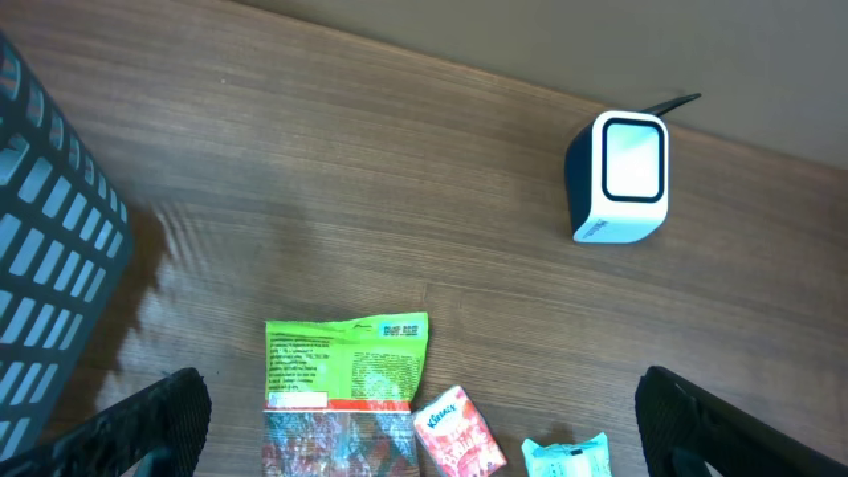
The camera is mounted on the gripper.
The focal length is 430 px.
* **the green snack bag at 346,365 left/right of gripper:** left
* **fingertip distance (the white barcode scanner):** 40.3 cm
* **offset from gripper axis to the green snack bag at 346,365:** left 6.4 cm / down 18.2 cm
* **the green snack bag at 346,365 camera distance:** 36.3 cm
